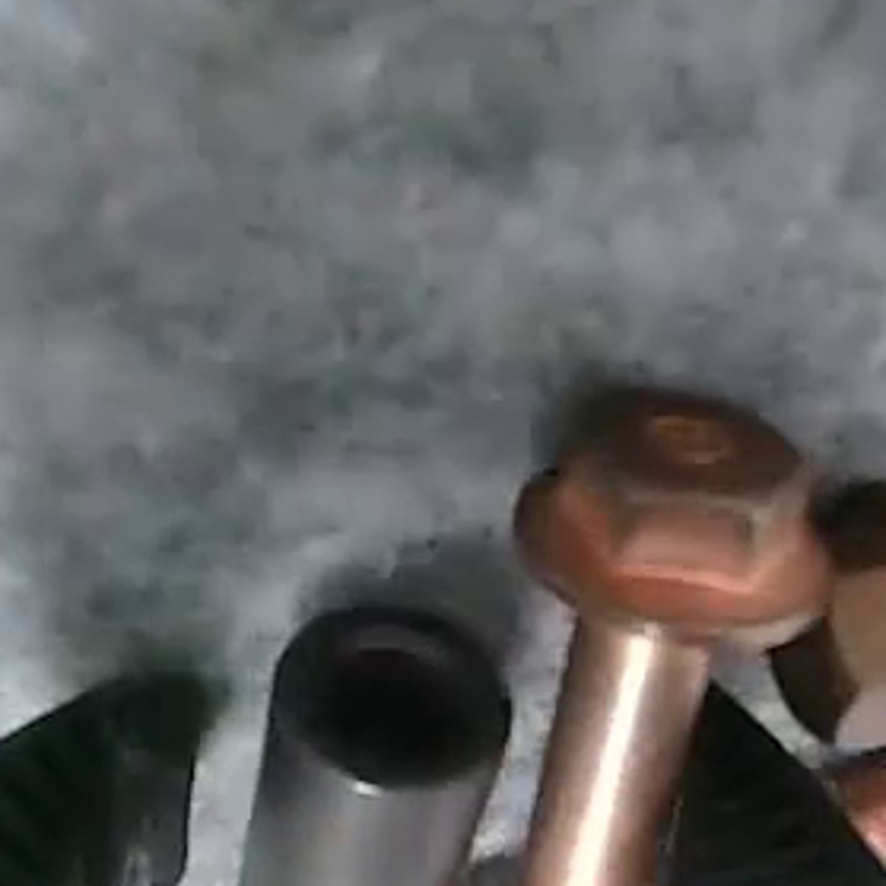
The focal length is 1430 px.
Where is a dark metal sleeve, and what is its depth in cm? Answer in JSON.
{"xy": [389, 725], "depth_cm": 10.5}
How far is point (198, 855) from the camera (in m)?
0.132
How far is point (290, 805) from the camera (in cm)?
10.5
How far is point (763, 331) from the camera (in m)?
0.097
